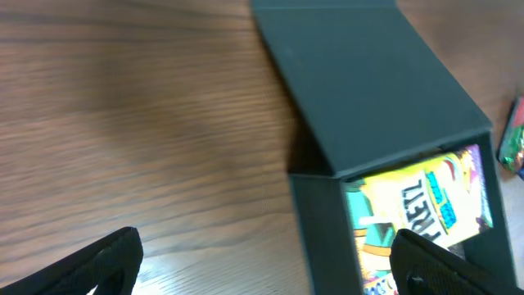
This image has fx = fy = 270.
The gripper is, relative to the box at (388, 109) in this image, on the left.
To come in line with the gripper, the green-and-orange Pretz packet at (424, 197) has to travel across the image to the left.
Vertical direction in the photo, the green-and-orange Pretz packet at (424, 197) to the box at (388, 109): up.
